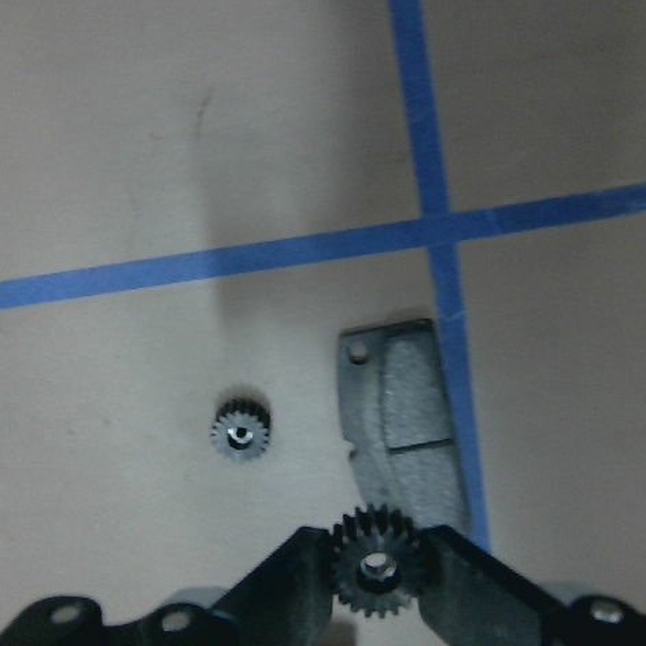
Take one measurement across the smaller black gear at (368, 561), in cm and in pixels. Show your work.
True span: about 2.0 cm
Endpoints: (333, 561), (424, 561)
Apparent span = 424 - 333 = 91 px
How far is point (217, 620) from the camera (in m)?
0.10
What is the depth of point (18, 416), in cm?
23.9
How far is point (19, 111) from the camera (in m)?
0.20
